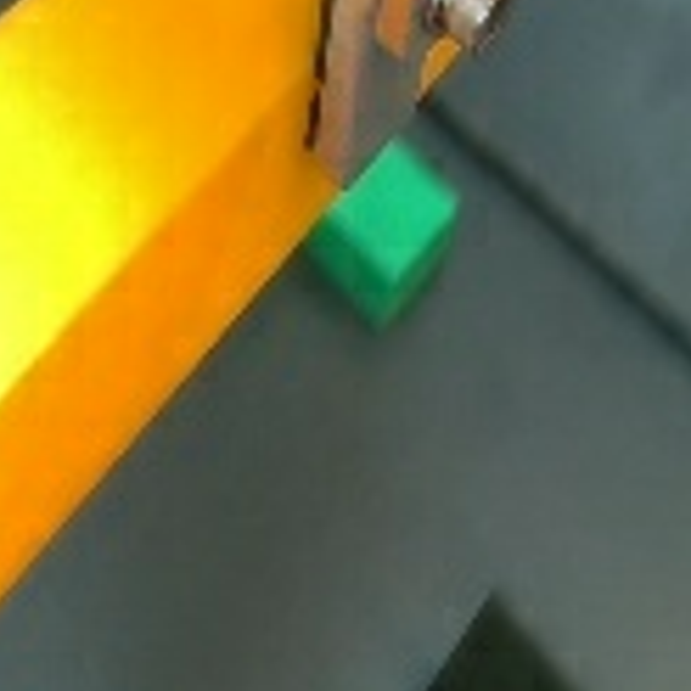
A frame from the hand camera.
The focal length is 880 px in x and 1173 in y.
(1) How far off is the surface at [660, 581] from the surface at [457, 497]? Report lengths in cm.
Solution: They're about 8.0 centimeters apart.
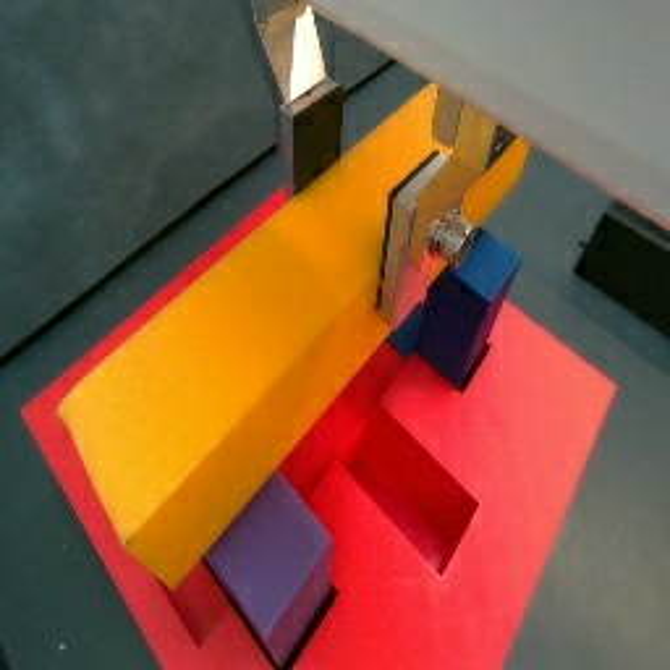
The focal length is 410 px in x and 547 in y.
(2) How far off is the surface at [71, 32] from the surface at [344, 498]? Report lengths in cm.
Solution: They're about 32.4 centimeters apart.
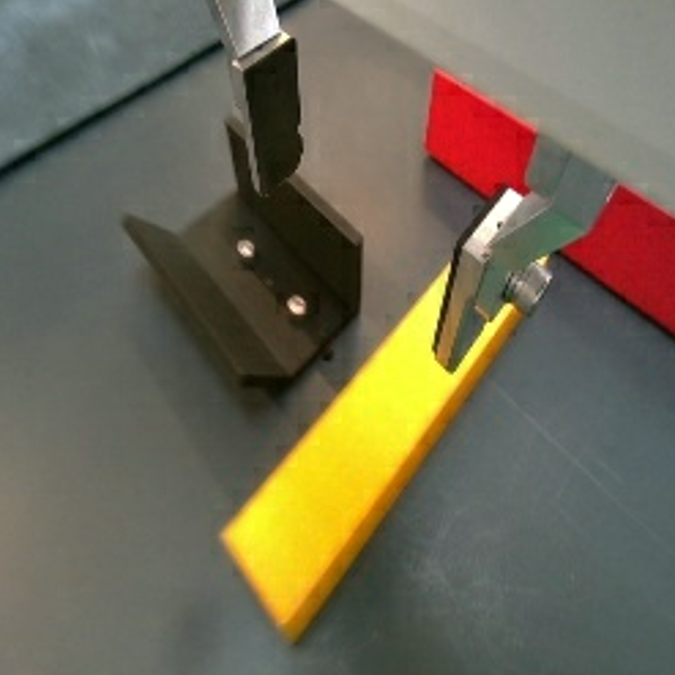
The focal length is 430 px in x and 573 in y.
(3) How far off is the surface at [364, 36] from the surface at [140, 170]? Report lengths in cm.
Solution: They're about 23.4 centimeters apart.
